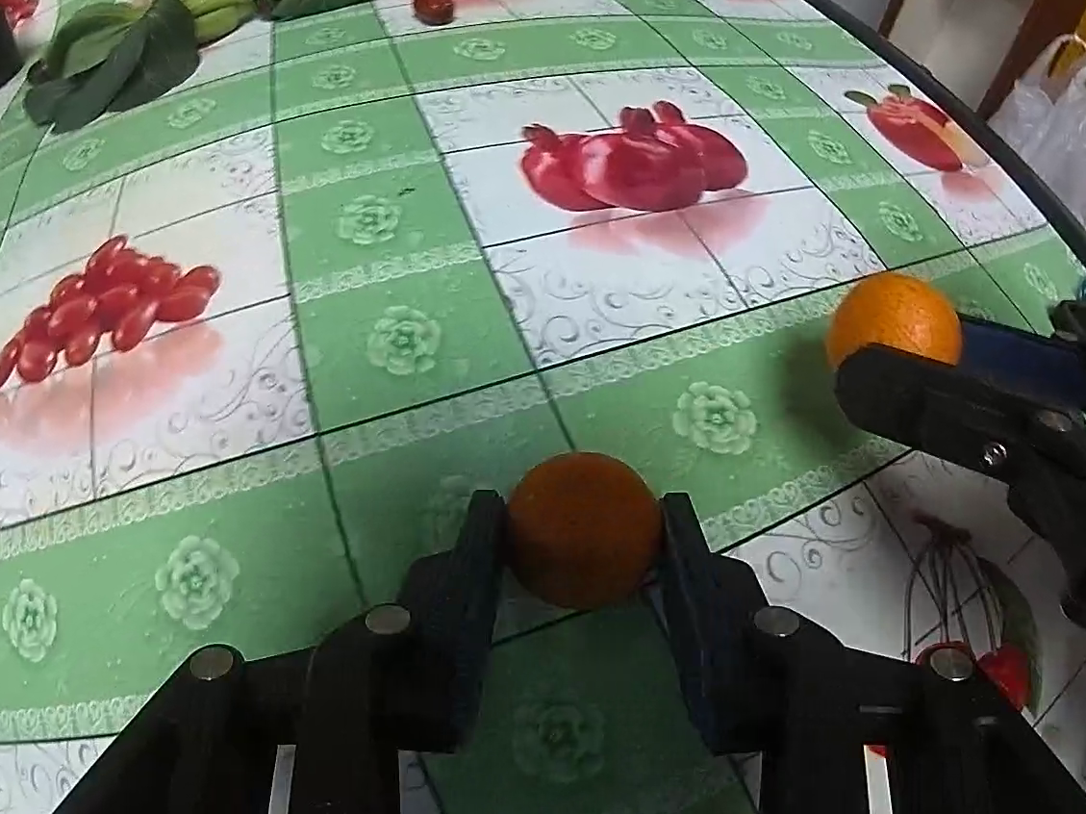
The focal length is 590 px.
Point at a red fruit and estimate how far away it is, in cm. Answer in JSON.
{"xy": [133, 326], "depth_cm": 14.5}
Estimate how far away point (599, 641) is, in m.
0.119
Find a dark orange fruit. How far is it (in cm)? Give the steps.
Location: (582, 513)
Endpoints: (584, 452), (584, 608)
Size in the image = 608 - 452 = 156 px
Physical size ~ 3.1 cm
Depth = focal length * physical size / size in the image = 590 * 3.1 / 156 = 11.7 cm
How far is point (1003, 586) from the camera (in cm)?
13.1
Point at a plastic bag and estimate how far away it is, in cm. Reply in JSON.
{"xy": [1047, 117], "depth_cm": 69.0}
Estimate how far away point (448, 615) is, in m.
0.082
